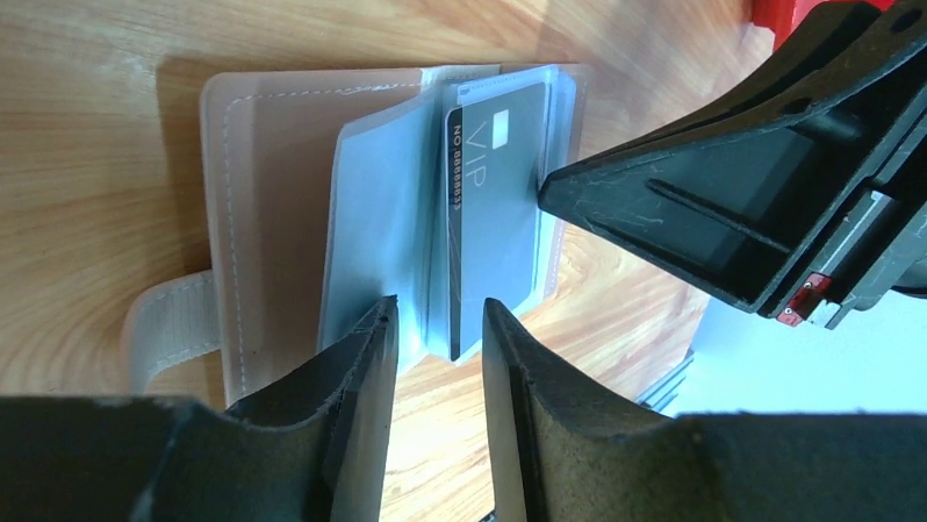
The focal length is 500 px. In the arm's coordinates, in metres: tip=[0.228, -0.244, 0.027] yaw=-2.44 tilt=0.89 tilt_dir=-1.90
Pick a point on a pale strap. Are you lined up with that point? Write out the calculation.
Pale strap: pixel (169, 335)
Where the gripper would land if lowered straight down: (406, 289)
Error right in the picture ≈ -0.066 m
Error up in the picture ≈ 0.015 m (as if seen from straight overhead; perspective puts the point's pixel below the landing spot)
Picture right, in the arm's axes = (cos(yaw), sin(yaw)) = (cos(-2.44), sin(-2.44)) = (-0.764, -0.645)
Picture up, in the arm's axes = (-sin(yaw), cos(yaw)) = (0.645, -0.764)
Move = error right · picture right + error up · picture up = -0.066 · (-0.764, -0.645) + 0.015 · (0.645, -0.764) = (0.060, 0.031) m
Goal = tip + move = (0.228, -0.244) + (0.060, 0.031) = (0.288, -0.213) m
Distance to move = √(0.060² + 0.031²) = 0.068 m
Lined up (within 0.02 m)? 0.068 ≥ 0.02, so no
